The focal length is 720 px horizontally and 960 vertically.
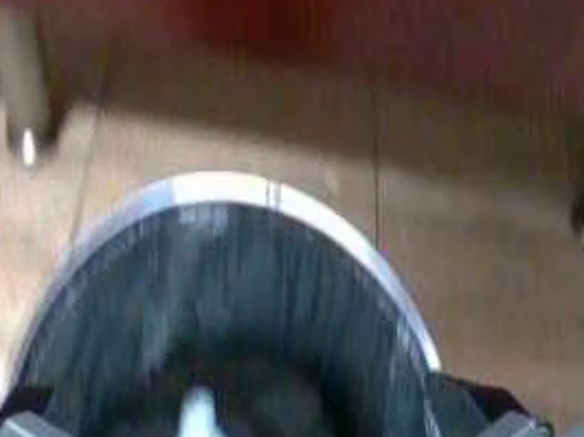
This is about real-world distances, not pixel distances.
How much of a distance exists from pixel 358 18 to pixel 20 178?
370mm

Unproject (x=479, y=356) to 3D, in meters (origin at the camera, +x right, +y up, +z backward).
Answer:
(0.174, -0.097, -0.702)

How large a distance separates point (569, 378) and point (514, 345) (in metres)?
0.054

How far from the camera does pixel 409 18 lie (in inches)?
20.76

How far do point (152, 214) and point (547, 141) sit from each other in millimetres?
557

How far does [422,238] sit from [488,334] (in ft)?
0.306

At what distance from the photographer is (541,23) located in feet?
1.723

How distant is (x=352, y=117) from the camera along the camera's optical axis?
790 millimetres

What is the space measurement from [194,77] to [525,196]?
1.207 ft

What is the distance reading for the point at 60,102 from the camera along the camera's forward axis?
0.736 m

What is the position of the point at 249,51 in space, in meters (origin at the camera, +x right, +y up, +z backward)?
(-0.035, 0.098, -0.556)

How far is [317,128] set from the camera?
30.59 inches

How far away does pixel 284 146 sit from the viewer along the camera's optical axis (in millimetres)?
761

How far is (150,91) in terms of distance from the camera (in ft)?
2.493

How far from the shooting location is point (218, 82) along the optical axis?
2.550ft

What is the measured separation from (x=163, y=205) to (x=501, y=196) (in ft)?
1.570

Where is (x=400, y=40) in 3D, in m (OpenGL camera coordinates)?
(0.080, 0.100, -0.541)

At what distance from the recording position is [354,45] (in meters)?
0.547
